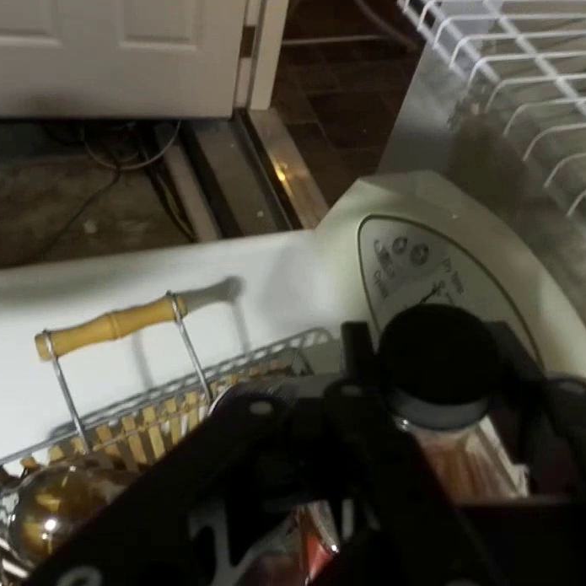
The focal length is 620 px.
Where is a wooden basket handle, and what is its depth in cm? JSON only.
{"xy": [108, 327], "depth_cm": 42.3}
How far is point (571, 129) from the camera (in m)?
0.396
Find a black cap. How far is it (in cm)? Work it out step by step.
Position in the image: (438, 355)
Opposite edges: (381, 367), (501, 367)
Size in pixels = 501 - 381 = 120 px
Real size ~ 2.8 cm
Distance from the camera = focal length * real size / size in pixels = 620 * 2.8 / 120 = 14.5 cm
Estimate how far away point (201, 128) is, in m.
2.044
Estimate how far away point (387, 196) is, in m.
0.636
